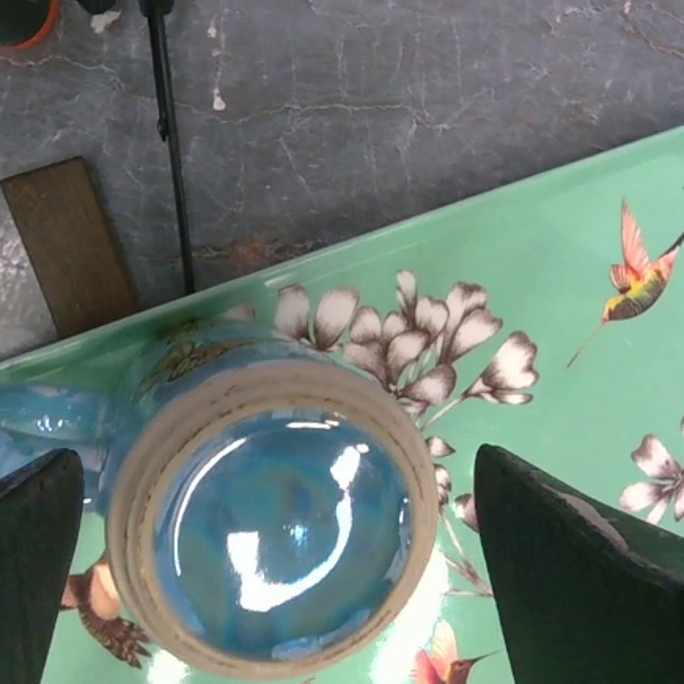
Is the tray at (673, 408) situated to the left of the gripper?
nope
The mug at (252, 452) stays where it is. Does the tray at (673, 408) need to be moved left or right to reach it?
left
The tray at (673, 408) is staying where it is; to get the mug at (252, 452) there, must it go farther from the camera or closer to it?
farther
